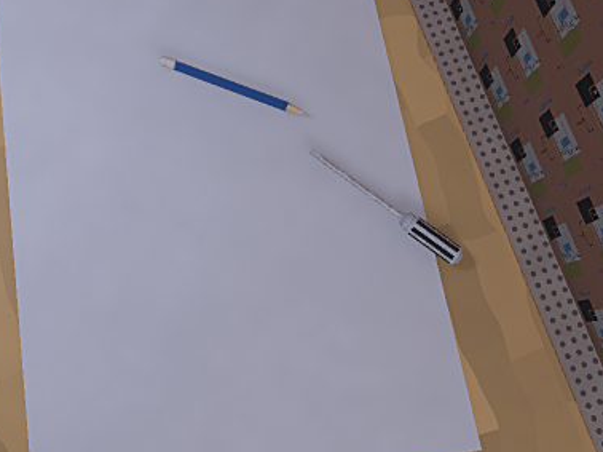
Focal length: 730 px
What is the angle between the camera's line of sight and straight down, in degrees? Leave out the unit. 11
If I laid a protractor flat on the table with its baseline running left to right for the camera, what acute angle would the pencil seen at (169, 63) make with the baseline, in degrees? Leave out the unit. 21
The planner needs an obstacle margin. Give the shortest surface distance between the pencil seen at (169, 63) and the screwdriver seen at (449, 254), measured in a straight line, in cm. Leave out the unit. 2.8
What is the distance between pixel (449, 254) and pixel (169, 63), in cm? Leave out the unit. 25.7
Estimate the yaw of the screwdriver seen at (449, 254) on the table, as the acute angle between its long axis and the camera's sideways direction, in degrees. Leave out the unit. 37
